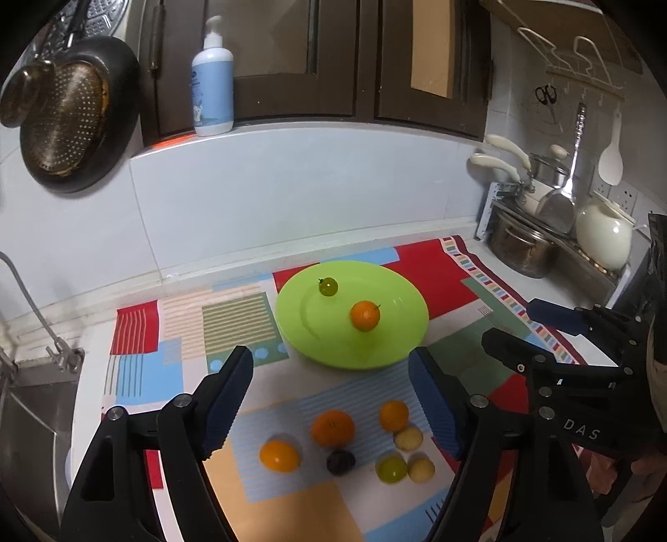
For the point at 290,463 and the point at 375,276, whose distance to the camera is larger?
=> The point at 375,276
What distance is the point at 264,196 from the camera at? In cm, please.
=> Around 35.3 centimeters
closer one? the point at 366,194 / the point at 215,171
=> The point at 215,171
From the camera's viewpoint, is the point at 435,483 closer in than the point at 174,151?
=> Yes
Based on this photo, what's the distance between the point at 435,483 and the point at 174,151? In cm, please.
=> Around 48.8 centimeters
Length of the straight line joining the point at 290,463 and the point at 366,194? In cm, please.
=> Around 40.3 centimeters
